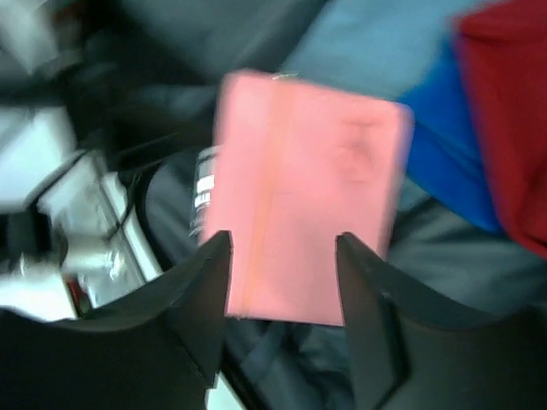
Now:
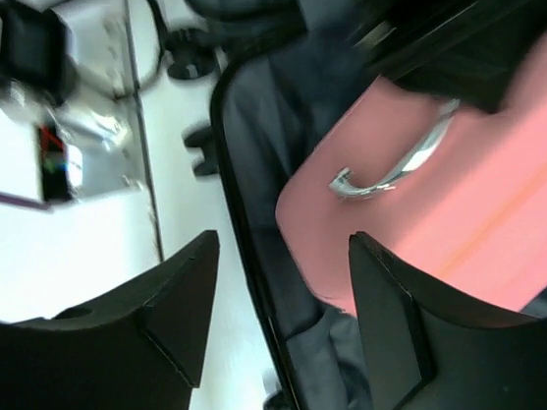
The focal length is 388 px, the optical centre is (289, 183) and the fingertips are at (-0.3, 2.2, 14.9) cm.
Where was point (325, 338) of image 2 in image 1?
[275, 351]
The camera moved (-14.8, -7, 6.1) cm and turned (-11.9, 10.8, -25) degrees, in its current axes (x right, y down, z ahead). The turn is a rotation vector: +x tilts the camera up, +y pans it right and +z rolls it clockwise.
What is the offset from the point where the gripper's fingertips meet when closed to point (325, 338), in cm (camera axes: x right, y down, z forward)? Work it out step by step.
Match in image 1: (275, 351)
Lens distortion: small
Without the rotation = (275, 351) rotated by (11.9, -10.8, 25) degrees = (154, 233)
Disparity in x = 154 − 325 = -171 px
Pixels from centre = 154 − 289 = -135 px
Depth = (focal length × move right − pixels from centre × move ahead) ÷ disparity = (388 × (-14.8) − (-135) × 6.1) ÷ (-171) = (-5742.4 − (-823.5)) ÷ (-171) = -4918.9 ÷ (-171) = 28.8 cm
Right of the camera = (x − centre x) × depth ÷ focal length = (325 − 289) × 28.8 ÷ 388 = 2.7 cm
Down from the camera = (y − centre y) × depth ÷ focal length = (338 − 183) × 28.8 ÷ 388 = 11.5 cm
Offset = (right, down, depth) − fingertips = (2.7, 11.5, 28.8) − (-0.3, 2.2, 14.9) = (3.0, 9.3, 13.9) cm
Between the fingers? no
